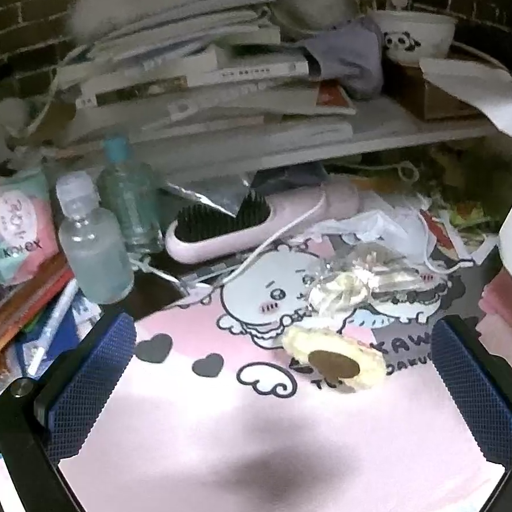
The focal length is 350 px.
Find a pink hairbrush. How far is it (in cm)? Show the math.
Position in the image: (245, 222)
Edges: (254, 194), (267, 239)
Apparent size = sqrt((267 - 254)^2 + (239 - 194)^2) = 47 px
Physical size: about 4.3 cm
Distance = focal length * physical size / apparent size = 350 * 4.3 / 47 = 32.0 cm
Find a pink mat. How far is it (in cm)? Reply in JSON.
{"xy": [222, 443], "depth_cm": 17.7}
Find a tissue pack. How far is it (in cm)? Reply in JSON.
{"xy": [18, 224], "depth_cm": 24.4}
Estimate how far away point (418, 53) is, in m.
0.350
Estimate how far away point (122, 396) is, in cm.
19.6
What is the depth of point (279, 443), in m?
0.178
